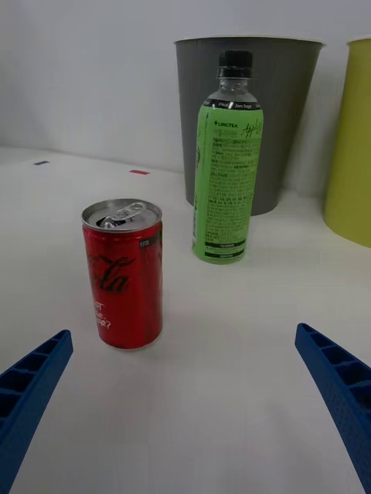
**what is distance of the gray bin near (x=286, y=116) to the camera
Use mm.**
391 mm

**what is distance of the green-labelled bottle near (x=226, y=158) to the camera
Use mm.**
280 mm

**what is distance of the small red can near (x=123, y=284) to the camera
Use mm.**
195 mm

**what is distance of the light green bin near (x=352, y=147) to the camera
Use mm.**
366 mm

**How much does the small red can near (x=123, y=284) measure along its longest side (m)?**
0.110 m

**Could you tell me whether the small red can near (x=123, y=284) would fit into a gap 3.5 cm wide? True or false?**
False

